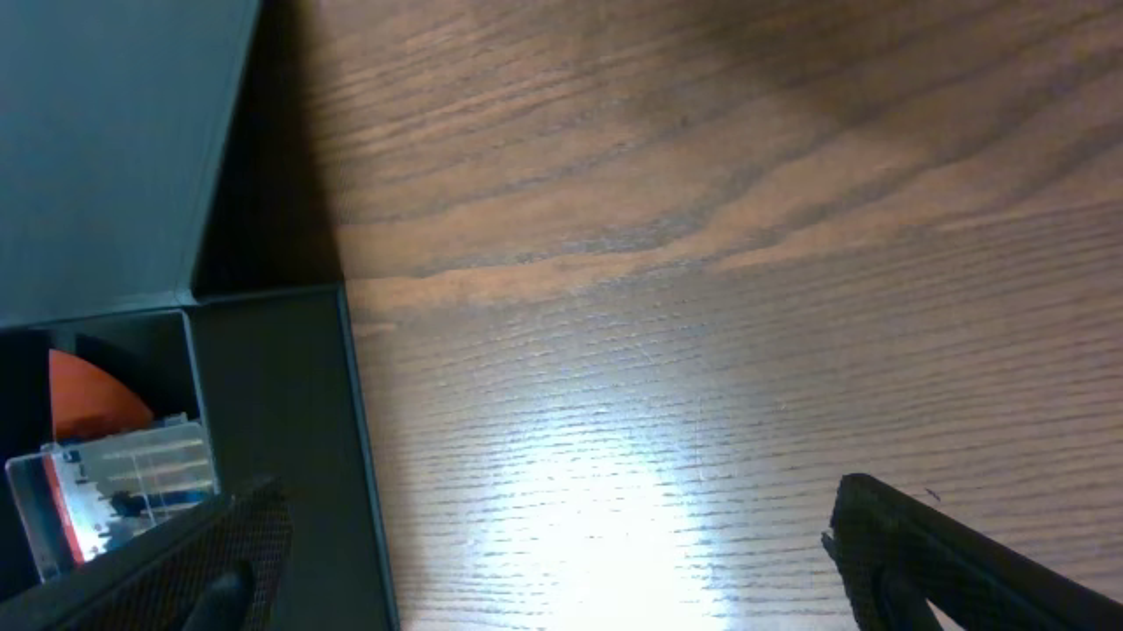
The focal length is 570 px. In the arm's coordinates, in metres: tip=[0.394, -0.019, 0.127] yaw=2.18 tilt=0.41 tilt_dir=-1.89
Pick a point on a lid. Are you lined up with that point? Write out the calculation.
Lid: at (118, 67)
Spot straight below the gripper: (647, 365)
Error right in the picture ≈ -0.228 m
Error up in the picture ≈ 0.126 m
Picture right, in the arm's axes = (cos(yaw), sin(yaw)) = (cos(2.18), sin(2.18)) = (-0.572, 0.820)
Picture up, in the arm's axes = (-sin(yaw), cos(yaw)) = (-0.820, -0.572)
Move = error right · picture right + error up · picture up = -0.228 · (-0.572, 0.820) + 0.126 · (-0.820, -0.572) = (0.027, -0.259) m
Goal = tip + move = (0.394, -0.019) + (0.027, -0.259) = (0.421, -0.278) m
Distance to move = √(0.027² + (-0.259)²) = 0.260 m
Lined up (within 0.02 m)? 0.260 ≥ 0.02, so no
